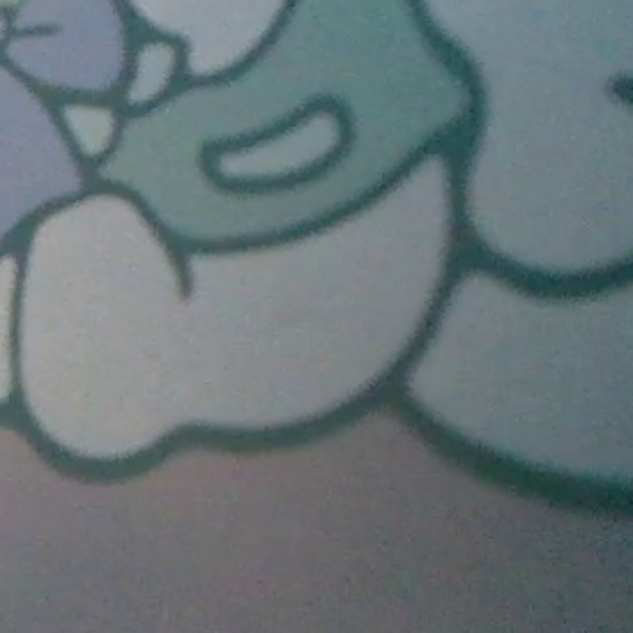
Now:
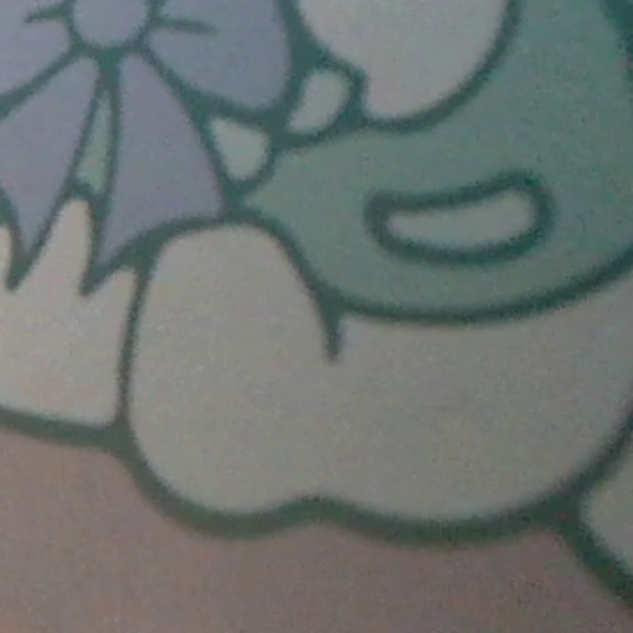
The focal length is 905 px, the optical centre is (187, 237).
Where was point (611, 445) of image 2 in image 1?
moved
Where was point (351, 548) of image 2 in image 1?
moved
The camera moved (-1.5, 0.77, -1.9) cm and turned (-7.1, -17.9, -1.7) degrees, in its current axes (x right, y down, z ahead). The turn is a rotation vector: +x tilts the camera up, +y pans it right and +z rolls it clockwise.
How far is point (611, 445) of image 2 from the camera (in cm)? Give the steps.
In image 1: it moved, so can't triangulate
Depth by eye ≈ 4.6 cm
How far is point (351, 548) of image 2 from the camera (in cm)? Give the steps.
In image 1: it moved, so can't triangulate
Depth by eye ≈ 5.0 cm
